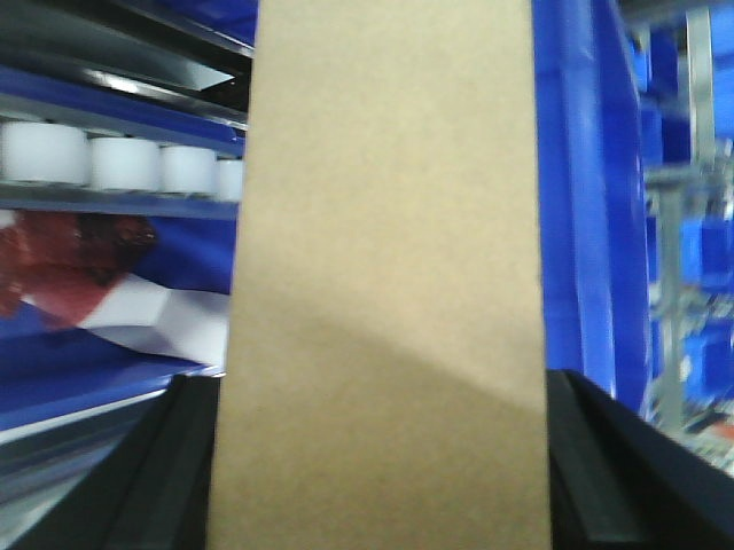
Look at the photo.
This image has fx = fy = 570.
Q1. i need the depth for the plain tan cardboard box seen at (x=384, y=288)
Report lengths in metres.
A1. Approximately 0.093 m.

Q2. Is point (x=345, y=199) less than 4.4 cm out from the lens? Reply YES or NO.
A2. NO.

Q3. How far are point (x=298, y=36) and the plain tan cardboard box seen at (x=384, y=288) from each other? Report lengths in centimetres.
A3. That's roughly 4.8 cm.

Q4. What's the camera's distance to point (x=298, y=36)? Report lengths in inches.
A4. 4.0 in from the camera.

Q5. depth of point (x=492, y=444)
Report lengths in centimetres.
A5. Somewhere near 8.5 cm.

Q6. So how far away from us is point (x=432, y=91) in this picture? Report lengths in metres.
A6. About 0.098 m from the camera.

